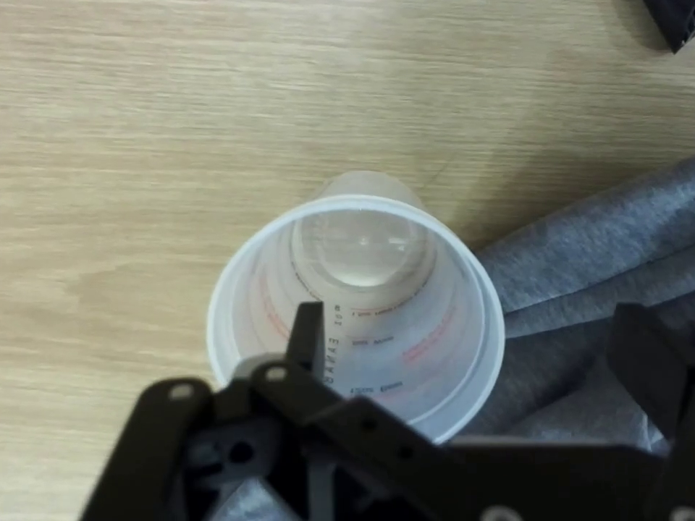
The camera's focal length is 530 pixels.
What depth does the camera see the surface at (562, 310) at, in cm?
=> 24.7 centimetres
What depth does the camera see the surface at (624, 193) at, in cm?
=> 22.1 centimetres
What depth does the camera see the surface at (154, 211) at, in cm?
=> 27.2 centimetres
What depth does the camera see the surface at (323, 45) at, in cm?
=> 23.9 centimetres
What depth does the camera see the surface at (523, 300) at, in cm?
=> 25.2 centimetres
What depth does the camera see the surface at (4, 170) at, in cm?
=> 26.8 centimetres
